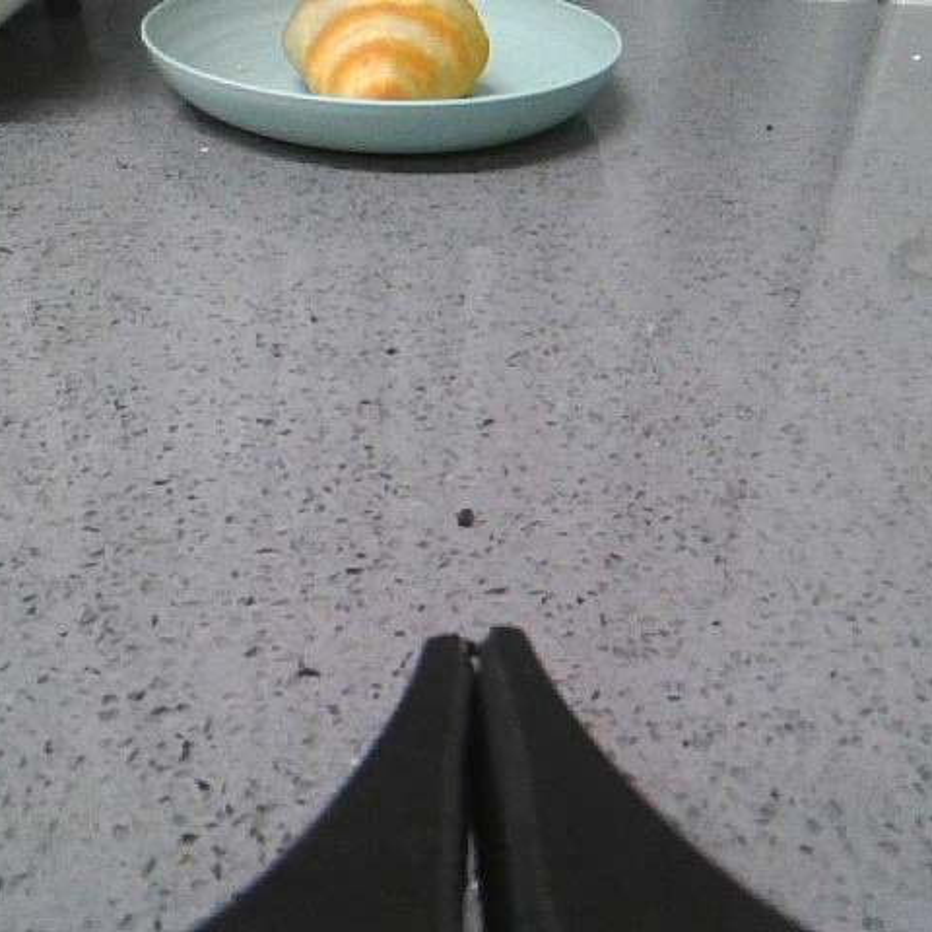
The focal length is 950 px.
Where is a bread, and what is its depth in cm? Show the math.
Position in the image: (387, 43)
Opposite edges: (286, 50), (488, 50)
Size in the image = 488 - 286 = 202 px
Actual size ~ 8.3 cm
Depth = focal length * actual size / size in the image = 950 * 8.3 / 202 = 39.0 cm
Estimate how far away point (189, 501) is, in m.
0.20
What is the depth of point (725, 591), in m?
0.19
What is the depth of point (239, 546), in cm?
18.9
